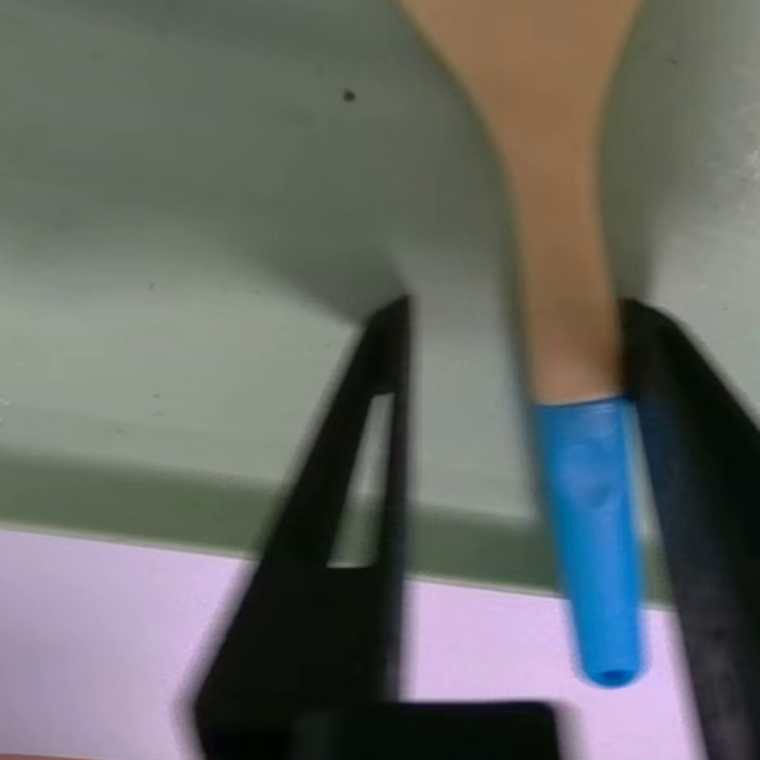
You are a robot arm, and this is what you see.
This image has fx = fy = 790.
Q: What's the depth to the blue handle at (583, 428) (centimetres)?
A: About 12.4 cm from the camera.
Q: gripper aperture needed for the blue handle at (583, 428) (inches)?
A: It's about 0.5 in across.
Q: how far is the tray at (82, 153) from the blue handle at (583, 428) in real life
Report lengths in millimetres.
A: About 82 mm apart.
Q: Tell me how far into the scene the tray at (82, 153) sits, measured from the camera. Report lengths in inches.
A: 4.2 in.
